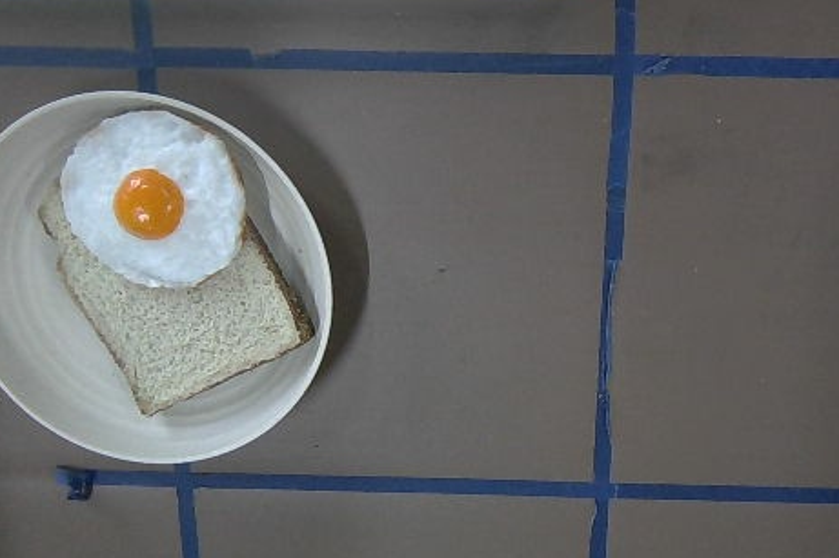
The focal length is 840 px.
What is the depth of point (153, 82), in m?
0.43
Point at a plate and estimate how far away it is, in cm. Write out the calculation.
Location: (37, 344)
Endpoints: (143, 95), (143, 462)
Apparent span = 462 − 95 = 367 px
Actual span ≈ 19.9 cm
Distance = focal length × actual span / apparent span = 840 × 19.9 / 367 = 45.5 cm
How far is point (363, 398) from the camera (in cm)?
47.9
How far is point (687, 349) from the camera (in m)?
0.47
